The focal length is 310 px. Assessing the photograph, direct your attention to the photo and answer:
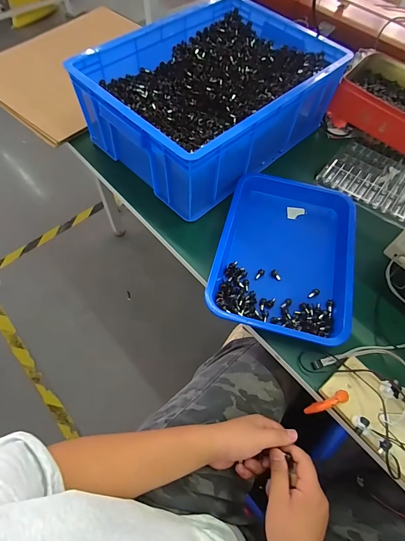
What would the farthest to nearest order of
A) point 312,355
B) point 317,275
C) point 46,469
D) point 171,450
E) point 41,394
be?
point 41,394 → point 317,275 → point 312,355 → point 171,450 → point 46,469

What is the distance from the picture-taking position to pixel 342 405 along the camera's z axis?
1.488 feet

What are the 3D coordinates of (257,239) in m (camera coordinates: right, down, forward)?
(0.109, -0.060, 0.618)

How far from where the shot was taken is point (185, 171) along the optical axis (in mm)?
509

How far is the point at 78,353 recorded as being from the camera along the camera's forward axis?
4.098 feet

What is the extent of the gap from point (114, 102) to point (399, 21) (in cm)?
92.8

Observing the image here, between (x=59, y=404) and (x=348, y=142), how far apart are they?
4.019ft

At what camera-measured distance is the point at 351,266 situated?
544 mm

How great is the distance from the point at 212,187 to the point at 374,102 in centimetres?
45.3

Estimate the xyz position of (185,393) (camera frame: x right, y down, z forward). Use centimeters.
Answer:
(-3.1, 22.0, 56.1)

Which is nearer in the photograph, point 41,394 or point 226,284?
point 226,284

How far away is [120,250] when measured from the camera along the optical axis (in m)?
1.458

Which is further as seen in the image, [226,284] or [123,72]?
[123,72]

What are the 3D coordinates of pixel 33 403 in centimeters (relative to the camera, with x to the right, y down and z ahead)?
(-61.0, 47.8, 113.7)

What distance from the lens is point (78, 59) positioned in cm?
59.2

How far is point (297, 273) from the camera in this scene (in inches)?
22.86

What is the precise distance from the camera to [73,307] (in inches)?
52.01

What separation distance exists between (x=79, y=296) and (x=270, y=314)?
1.040 m

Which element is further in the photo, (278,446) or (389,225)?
(389,225)

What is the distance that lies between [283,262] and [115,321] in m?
0.897

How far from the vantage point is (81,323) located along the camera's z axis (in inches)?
50.96

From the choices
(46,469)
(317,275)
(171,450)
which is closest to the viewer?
(46,469)

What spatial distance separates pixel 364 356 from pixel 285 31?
712 mm
